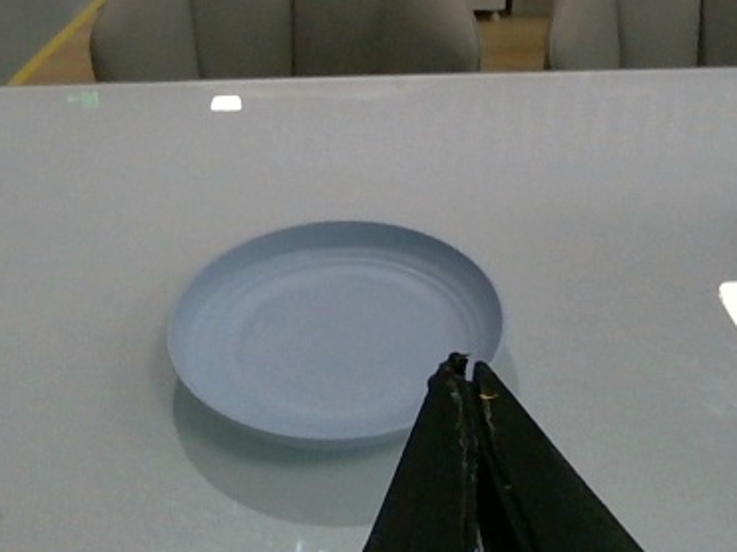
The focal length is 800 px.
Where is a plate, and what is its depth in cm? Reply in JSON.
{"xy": [311, 335], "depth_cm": 48.5}
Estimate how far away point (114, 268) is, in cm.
55.6
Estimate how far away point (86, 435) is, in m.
0.423
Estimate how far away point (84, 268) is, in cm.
55.8
